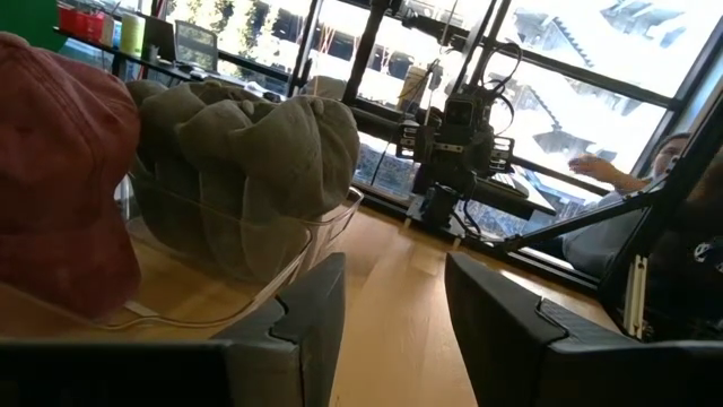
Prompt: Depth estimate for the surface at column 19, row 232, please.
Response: Roughly 9.6 inches from the viewpoint.

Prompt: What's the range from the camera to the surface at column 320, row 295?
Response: The camera is 2.9 inches from the surface at column 320, row 295.

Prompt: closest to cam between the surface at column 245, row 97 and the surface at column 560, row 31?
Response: Pretty sure it's the surface at column 245, row 97.

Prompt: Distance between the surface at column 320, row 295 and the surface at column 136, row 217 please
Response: Estimated: 17.6 inches.

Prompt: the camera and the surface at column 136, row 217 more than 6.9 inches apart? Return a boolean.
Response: True

